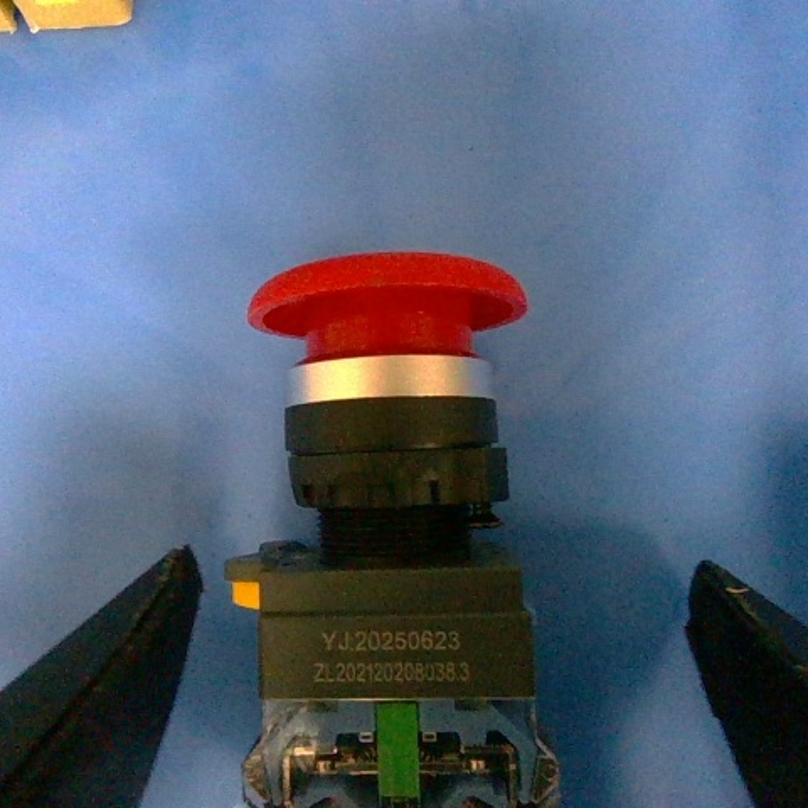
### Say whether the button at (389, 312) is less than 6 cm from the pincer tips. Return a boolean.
True

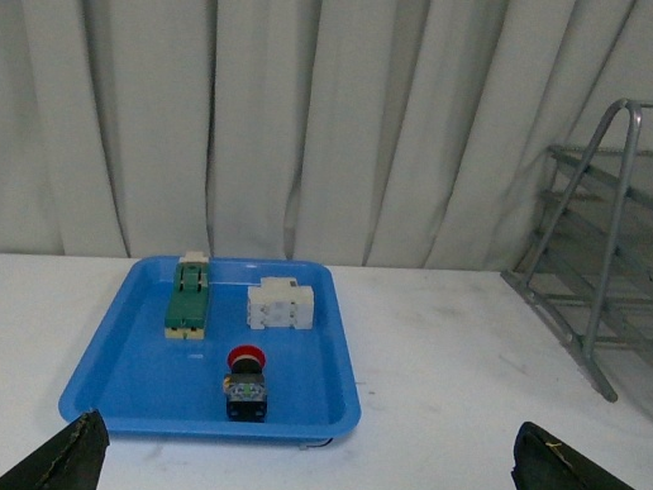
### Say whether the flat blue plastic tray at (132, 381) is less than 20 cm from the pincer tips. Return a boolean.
False

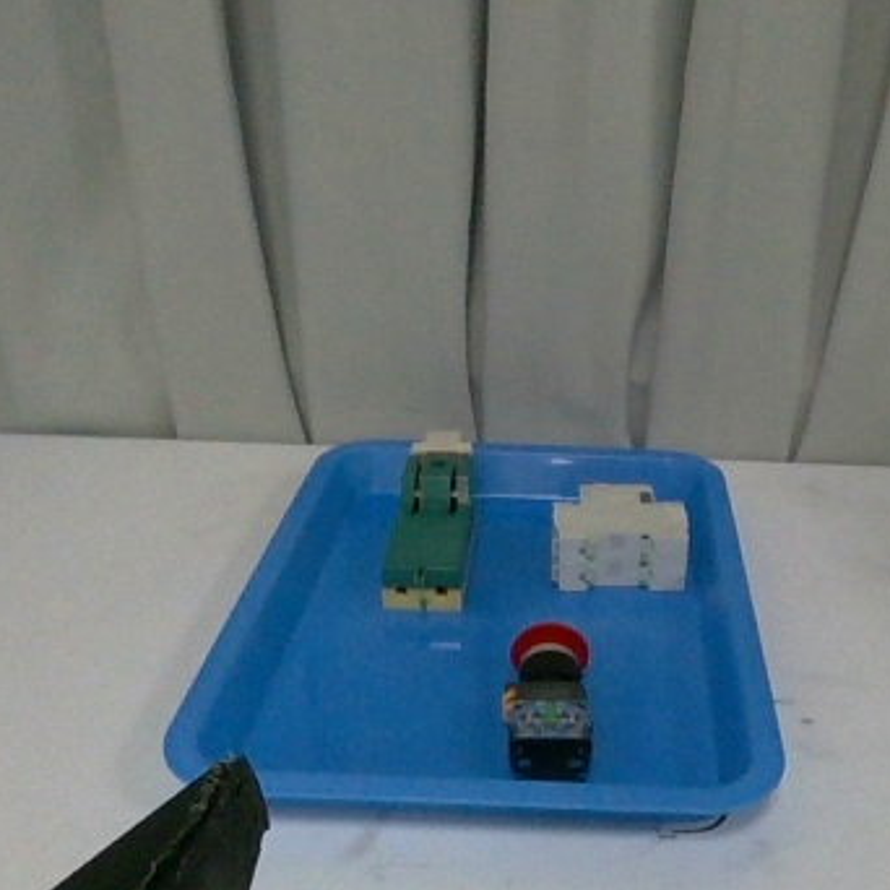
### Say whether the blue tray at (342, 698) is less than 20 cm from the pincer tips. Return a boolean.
False

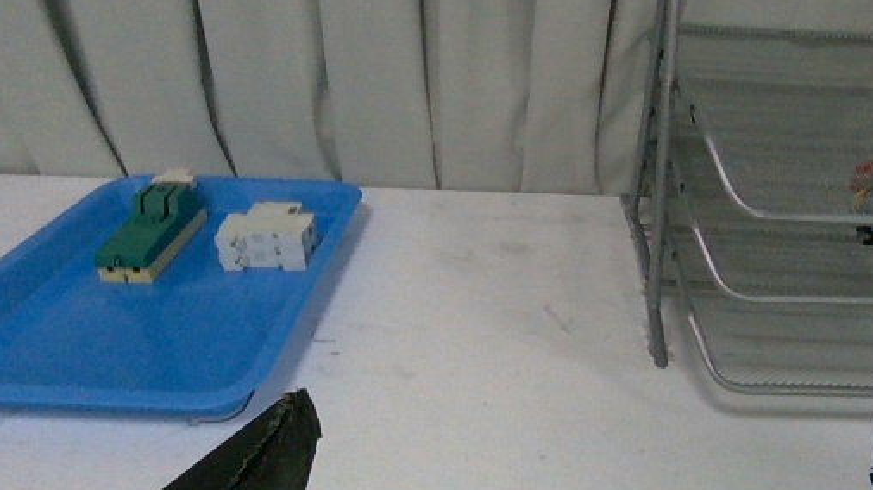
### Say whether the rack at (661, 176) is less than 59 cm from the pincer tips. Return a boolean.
True

